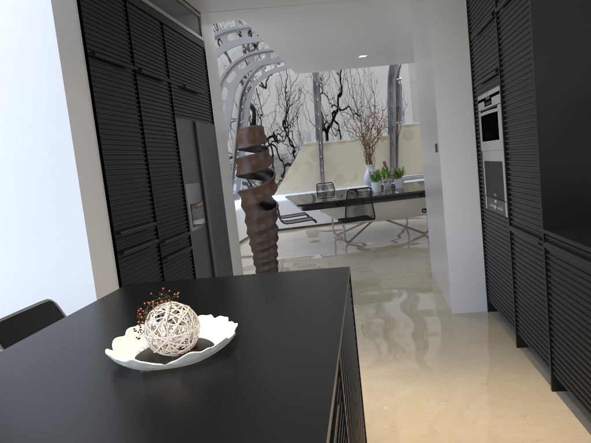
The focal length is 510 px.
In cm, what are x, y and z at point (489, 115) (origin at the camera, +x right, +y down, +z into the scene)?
(129, -71, 341)

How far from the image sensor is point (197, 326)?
1.38 meters

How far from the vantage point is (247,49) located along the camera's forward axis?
822 cm

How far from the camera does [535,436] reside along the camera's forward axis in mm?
2271

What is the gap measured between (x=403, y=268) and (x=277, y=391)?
503 centimetres

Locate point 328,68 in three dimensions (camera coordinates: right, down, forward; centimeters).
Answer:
(57, -264, 885)

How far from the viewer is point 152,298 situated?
198 cm

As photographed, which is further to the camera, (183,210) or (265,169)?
(265,169)

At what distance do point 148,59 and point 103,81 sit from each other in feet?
2.46

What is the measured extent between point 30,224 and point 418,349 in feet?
8.26

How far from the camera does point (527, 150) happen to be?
8.87 ft

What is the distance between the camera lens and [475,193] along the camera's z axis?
3.96 m

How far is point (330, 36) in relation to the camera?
656 centimetres

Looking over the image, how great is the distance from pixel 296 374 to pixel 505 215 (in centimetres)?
255

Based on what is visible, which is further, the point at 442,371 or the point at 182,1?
the point at 182,1

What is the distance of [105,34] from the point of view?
10.5 ft

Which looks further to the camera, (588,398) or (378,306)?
(378,306)

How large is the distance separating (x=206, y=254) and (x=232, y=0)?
2.39 metres

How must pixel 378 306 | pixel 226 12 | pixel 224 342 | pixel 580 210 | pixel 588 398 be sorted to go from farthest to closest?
pixel 226 12, pixel 378 306, pixel 580 210, pixel 588 398, pixel 224 342

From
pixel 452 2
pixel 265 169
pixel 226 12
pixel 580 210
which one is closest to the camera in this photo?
pixel 580 210

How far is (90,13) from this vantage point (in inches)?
120

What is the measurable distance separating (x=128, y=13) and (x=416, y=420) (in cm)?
316

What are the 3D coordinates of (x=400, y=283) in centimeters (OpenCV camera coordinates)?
(108, 63, 522)
